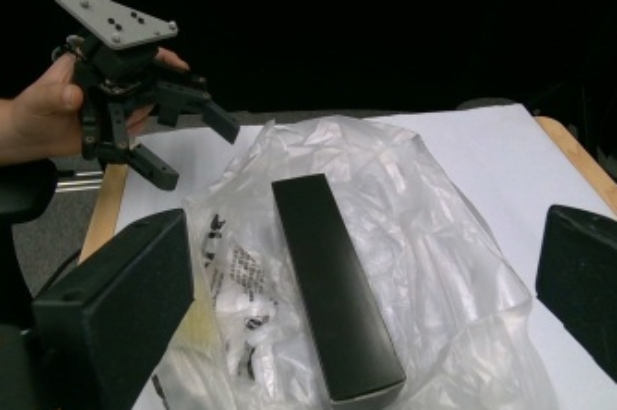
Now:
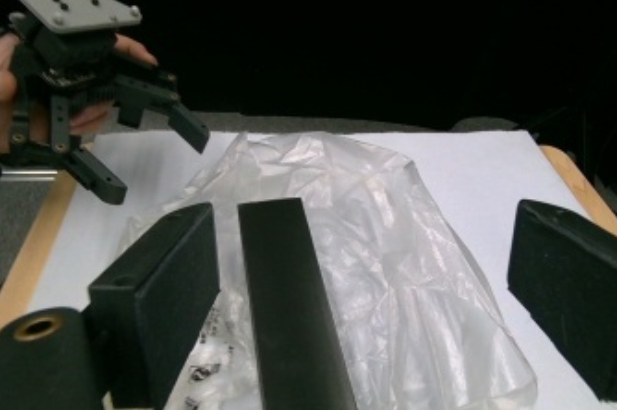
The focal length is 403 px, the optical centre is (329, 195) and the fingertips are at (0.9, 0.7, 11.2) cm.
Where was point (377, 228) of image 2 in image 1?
[391, 197]
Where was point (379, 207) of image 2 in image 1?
[392, 178]
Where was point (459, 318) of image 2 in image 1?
[467, 265]
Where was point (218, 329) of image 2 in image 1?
[264, 287]
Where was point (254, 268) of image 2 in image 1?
[292, 232]
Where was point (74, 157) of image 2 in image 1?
[134, 152]
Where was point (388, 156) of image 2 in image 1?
[397, 131]
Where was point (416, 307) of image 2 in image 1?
[430, 259]
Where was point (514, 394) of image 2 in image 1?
[514, 309]
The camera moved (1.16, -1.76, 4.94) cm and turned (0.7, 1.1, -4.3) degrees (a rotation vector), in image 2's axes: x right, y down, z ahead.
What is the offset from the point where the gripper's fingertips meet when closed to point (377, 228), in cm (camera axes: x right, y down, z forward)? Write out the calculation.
Same point in image 1: (391, 197)
Lens distortion: small
With the camera's turn undone = (391, 197) rotated by (-0.7, -1.1, 4.3) degrees = (383, 206)
Parallax in y = 206 - 228 = -22 px
Pixels from centre = 206 - 195 = 11 px
Depth = (focal length × move down - pixels from centre × move ahead) / parallax = (403 × (-1.76) - 11 × 4.94) / (-22) = (-709.28 - 54.34) / (-22) = -763.62 / (-22) = 34.7 cm
Right of the camera = (x - centre x) × depth / focal length = (377 - 329) × 34.7 / 403 = 4.1 cm
Down from the camera = (y - centre y) × depth / focal length = (228 - 195) × 34.7 / 403 = 2.8 cm
Offset = (right, down, depth) - fingertips = (4.1, 2.8, 34.7) - (0.9, 0.7, 11.2) = (3.2, 2.1, 23.5) cm
Would closing now pinch that exact spot? no
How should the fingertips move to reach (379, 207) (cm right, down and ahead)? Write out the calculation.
Same point in image 1: (392, 178)
Lens distortion: small
With the camera's turn undone = (392, 178) rotated by (-0.7, -1.1, 4.3) degrees = (385, 187)
Parallax in y = 187 - 207 = -20 px
Pixels from centre = 187 - 195 = -8 px
Depth = (focal length × move down - pixels from centre × move ahead) / parallax = (403 × (-1.76) - (-8) × 4.94) / (-20) = (-709.28 - (-39.52)) / (-20) = -669.76 / (-20) = 33.5 cm
Right of the camera = (x - centre x) × depth / focal length = (379 - 329) × 33.5 / 403 = 4.2 cm
Down from the camera = (y - centre y) × depth / focal length = (207 - 195) × 33.5 / 403 = 1.0 cm
Offset = (right, down, depth) - fingertips = (4.2, 1.0, 33.5) - (0.9, 0.7, 11.2) = (3.3, 0.3, 22.3) cm
Would closing now pinch that exact spot? no
